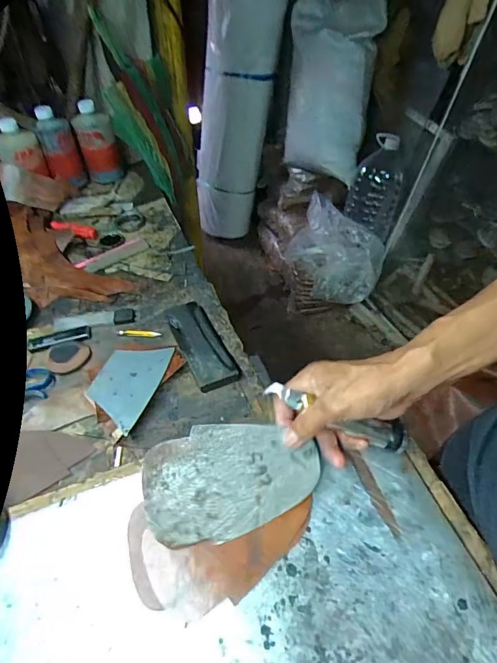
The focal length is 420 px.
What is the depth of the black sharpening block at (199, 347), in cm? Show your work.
Edge pixels: (182, 304), (223, 386)
Actual size across the view ≈ 12.4 cm
Size in the image = √((223 - 182)² + (386 - 304)²) = 92 px
Distance from the camera = focal length · actual size / size in the image = 420 · 12.4 / 92 = 56.6 cm
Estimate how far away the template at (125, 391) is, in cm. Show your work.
Edge pixels: (172, 347), (119, 431)
Actual size across the view ≈ 12.0 cm
Size in the image = √((172 - 119)² + (431 - 347)²) = 99 px
Distance from the camera = focal length · actual size / size in the image = 420 · 12.0 / 99 = 50.9 cm
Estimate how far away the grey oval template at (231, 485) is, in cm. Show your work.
Edge pixels: (142, 476), (320, 476)
Actual size across the view ≈ 16.4 cm
Size in the image = 320 - 142 = 178 px
Distance from the camera = focal length · actual size / size in the image = 420 · 16.4 / 178 = 38.7 cm
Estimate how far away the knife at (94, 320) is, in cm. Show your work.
Edge pixels: (53, 325), (135, 314)
Actual size across the view ≈ 11.9 cm
Size in the image = √((135 - 53)² + (325 - 314)²) = 83 px
Distance from the camera = focal length · actual size / size in the image = 420 · 11.9 / 83 = 60.2 cm
